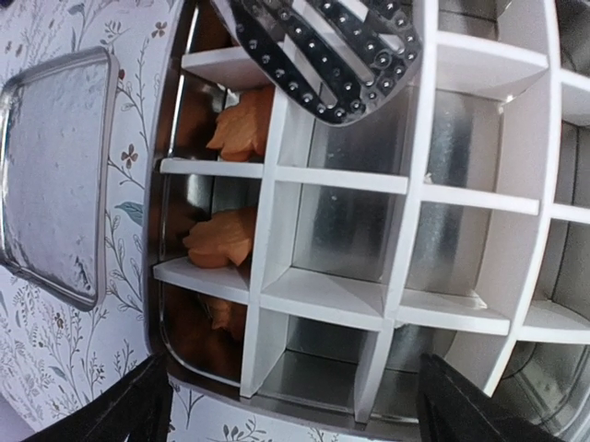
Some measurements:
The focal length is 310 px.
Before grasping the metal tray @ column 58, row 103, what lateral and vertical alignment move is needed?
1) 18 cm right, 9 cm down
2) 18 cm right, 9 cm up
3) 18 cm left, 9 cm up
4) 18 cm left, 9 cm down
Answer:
3
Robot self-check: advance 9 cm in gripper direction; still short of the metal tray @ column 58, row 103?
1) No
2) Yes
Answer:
2
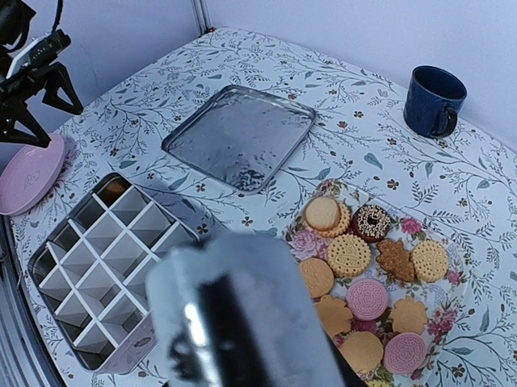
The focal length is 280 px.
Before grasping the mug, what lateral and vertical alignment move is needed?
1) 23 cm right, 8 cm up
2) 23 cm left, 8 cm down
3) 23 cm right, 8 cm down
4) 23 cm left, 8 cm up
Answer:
1
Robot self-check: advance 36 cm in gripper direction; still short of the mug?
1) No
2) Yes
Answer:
1
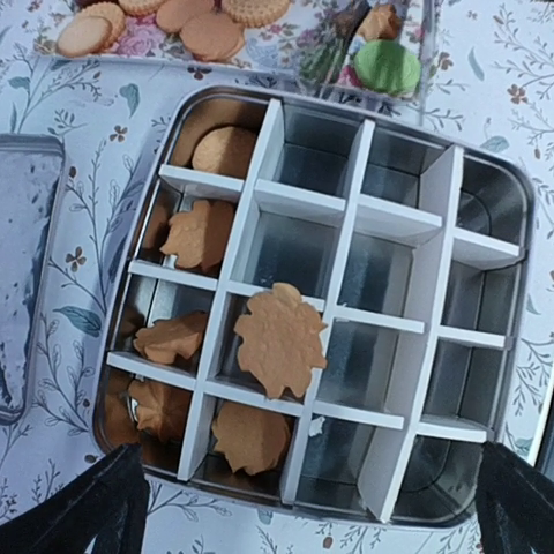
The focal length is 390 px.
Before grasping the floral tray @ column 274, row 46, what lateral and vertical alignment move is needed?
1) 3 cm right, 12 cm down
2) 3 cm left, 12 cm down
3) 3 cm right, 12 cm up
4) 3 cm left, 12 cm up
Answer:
4
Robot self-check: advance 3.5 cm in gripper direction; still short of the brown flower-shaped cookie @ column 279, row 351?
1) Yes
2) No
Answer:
1
